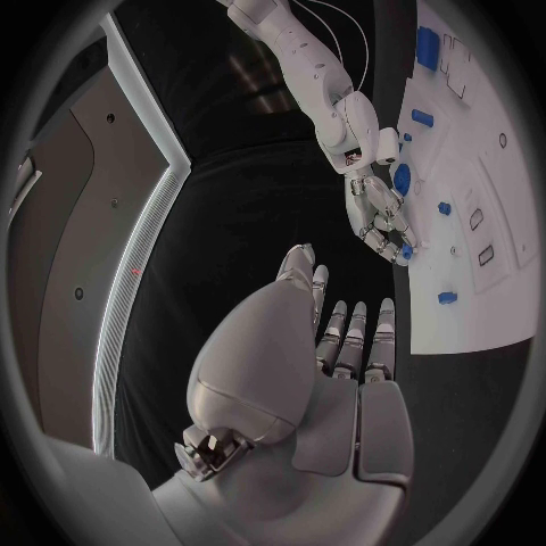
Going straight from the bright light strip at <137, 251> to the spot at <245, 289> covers 0.964m.
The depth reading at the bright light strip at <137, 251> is 0.898m.
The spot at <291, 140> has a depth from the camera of 1.017m.
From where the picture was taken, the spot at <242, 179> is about 0.965m away.
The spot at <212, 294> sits 0.682m from the camera.
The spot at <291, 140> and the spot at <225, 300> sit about 1.037m from each other.
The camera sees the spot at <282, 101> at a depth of 0.824m.
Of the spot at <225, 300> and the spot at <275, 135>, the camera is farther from the spot at <275, 135>.
